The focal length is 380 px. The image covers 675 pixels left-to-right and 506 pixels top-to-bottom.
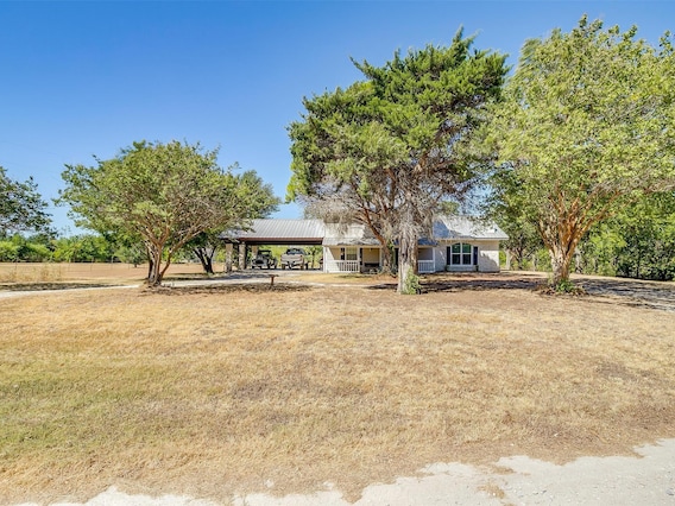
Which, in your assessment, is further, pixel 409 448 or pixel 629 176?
pixel 629 176

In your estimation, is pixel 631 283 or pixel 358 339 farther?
pixel 631 283

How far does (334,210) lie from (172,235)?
7413 millimetres

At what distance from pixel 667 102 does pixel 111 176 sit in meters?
17.4

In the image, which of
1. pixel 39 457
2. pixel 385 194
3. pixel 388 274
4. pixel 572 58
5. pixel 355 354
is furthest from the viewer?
pixel 388 274

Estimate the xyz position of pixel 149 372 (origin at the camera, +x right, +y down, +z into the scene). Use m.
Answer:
(-3.04, 1.93, 6.30)

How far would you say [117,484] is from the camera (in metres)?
3.45

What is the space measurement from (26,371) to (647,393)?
9533 millimetres

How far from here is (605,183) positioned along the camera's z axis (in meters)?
10.8

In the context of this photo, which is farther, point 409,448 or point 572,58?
point 572,58

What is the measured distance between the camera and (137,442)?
4.19 m

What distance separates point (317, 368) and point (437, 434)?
2486 millimetres

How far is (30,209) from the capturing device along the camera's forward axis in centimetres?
1910

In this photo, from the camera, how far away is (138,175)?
13.6 metres

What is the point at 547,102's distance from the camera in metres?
11.5

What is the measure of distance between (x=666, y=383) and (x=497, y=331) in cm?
302

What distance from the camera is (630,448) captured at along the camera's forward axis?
3.99m

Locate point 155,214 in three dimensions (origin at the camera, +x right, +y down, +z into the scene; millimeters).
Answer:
(-6460, -1372, 13820)

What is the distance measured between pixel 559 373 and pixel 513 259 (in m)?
34.7

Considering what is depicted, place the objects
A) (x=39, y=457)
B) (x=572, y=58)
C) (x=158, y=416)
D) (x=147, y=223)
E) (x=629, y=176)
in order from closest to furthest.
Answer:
(x=39, y=457) → (x=158, y=416) → (x=629, y=176) → (x=572, y=58) → (x=147, y=223)

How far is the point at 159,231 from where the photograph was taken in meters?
16.1

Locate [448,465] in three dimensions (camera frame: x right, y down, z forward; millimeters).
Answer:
(1085, 2066, 3680)

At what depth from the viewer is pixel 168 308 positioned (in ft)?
37.2
